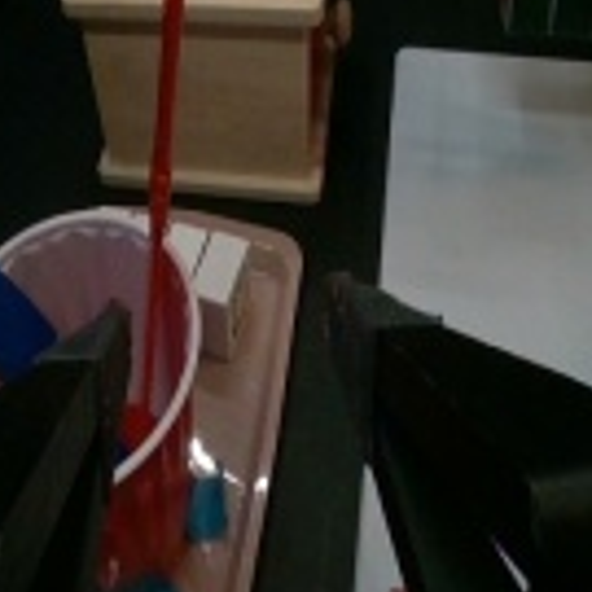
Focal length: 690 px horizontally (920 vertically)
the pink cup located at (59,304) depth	0.268 m
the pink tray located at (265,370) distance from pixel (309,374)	0.021 m
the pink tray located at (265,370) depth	0.338 m
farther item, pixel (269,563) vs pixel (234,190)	Pixel (234,190)
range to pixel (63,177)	0.409 m
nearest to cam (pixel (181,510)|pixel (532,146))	Pixel (181,510)
